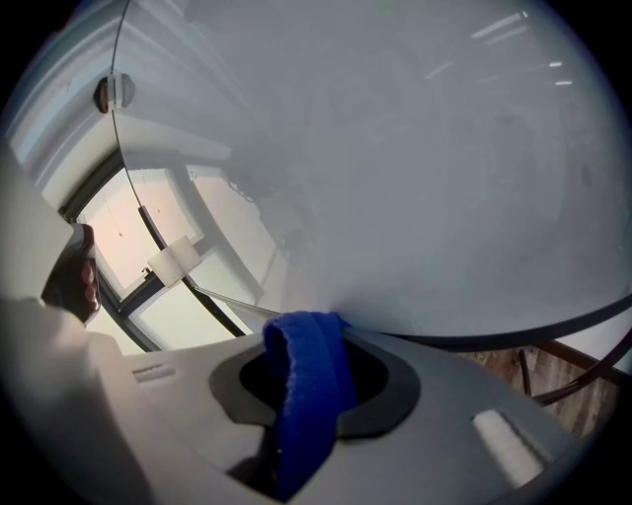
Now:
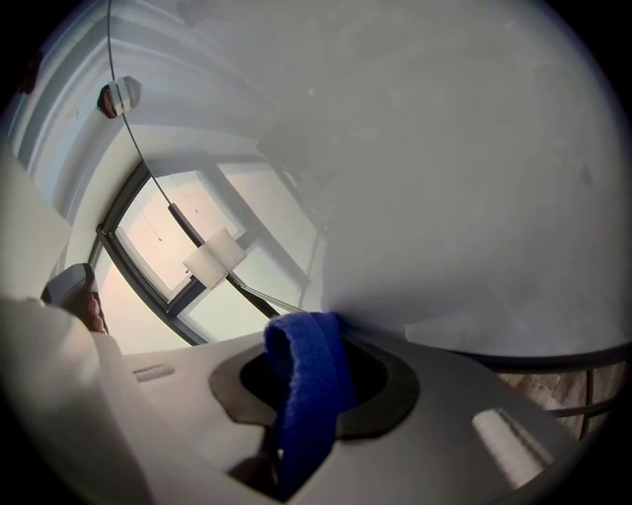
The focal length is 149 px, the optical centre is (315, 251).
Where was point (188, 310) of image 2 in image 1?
[140, 310]
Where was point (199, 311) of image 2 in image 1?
[151, 312]
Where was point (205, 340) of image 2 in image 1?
[156, 344]
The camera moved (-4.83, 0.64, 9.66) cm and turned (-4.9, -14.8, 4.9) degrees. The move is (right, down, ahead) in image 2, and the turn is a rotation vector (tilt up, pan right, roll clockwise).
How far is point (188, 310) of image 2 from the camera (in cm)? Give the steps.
In image 1: (140, 310)
Lens distortion: too large to triangulate
Depth by eye ≈ 89.2 cm
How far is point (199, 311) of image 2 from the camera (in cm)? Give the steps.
In image 1: (151, 312)
Lens distortion: too large to triangulate
Depth by eye ≈ 93.5 cm
